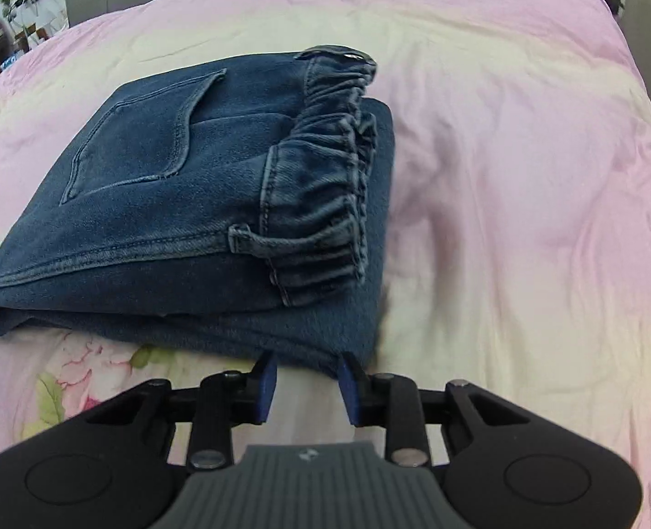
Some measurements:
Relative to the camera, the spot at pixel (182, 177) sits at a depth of 15.8 cm.
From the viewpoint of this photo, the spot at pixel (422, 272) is 19.4 cm away.
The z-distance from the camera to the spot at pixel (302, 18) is 41.5 cm.
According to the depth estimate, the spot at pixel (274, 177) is 13.3 cm from the camera.
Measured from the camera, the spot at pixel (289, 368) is 16.2 cm away.
